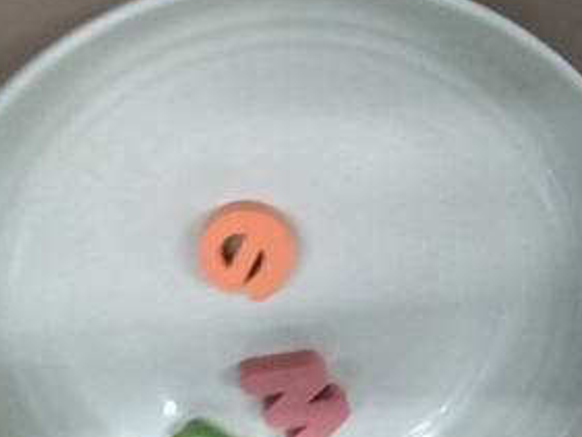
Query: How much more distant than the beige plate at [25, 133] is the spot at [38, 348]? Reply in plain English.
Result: by 3.2 cm
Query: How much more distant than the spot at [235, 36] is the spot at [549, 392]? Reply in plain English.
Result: by 4.2 cm
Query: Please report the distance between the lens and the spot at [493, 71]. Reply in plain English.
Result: 19.3 cm, roughly.
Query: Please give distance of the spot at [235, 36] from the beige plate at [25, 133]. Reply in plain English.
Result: Somewhere around 5.6 cm.
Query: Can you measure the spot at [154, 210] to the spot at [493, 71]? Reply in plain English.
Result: That's roughly 9.3 cm.
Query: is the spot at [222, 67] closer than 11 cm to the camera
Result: no
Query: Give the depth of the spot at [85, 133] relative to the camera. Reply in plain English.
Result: About 20.2 cm.
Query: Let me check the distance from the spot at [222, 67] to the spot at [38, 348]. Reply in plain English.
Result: It comes to 9.6 cm.
